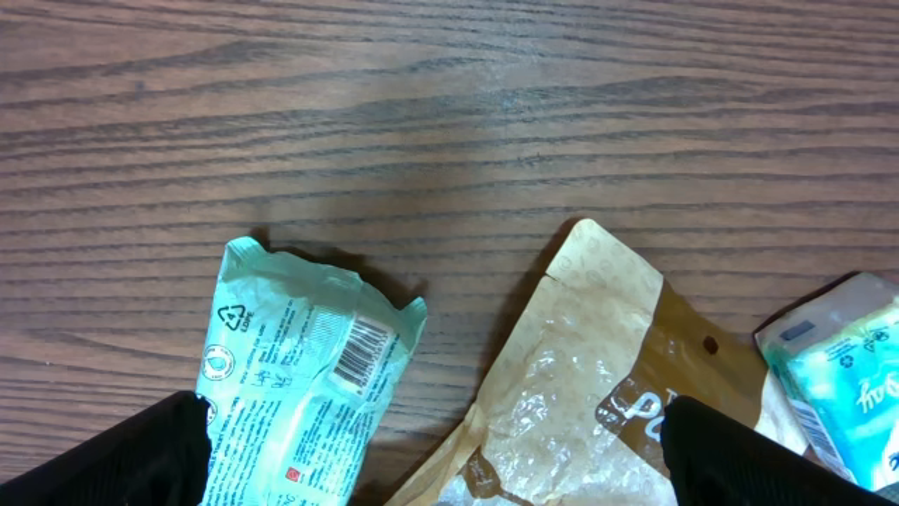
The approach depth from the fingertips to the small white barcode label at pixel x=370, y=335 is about 6.8 centimetres.
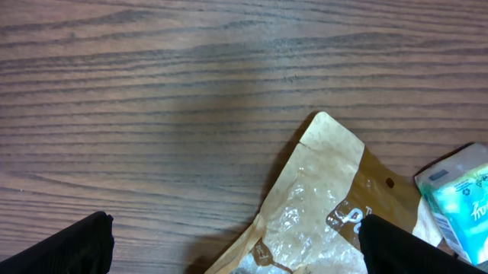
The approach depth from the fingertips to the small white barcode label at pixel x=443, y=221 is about 6.7 centimetres.
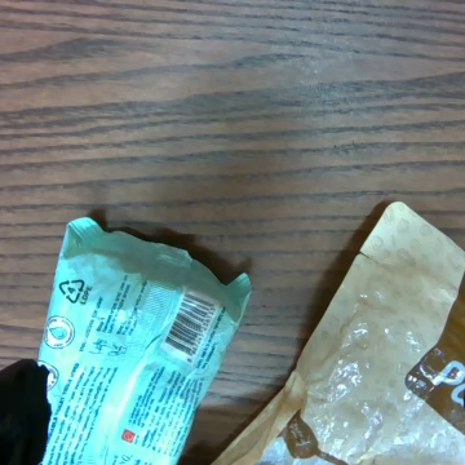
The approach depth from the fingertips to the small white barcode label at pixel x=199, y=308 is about 6.8 centimetres.
